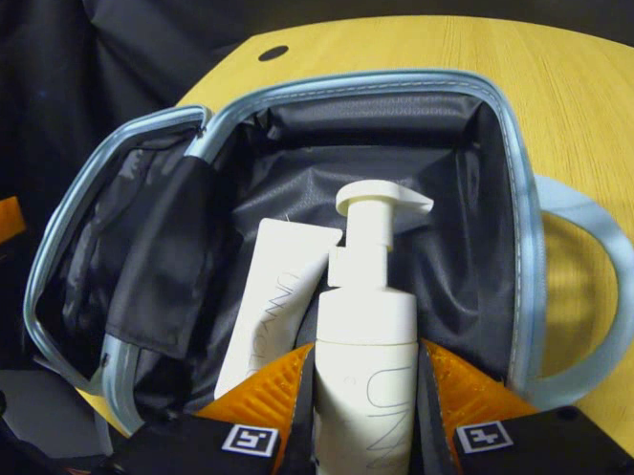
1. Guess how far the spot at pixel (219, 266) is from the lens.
22.9 centimeters
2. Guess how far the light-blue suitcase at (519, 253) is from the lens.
11.5 centimeters
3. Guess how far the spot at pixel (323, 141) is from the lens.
24.1 centimeters
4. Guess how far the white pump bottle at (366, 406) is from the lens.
10.2 centimeters
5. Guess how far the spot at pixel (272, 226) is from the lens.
20.0 centimeters
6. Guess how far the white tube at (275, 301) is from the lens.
17.8 centimeters
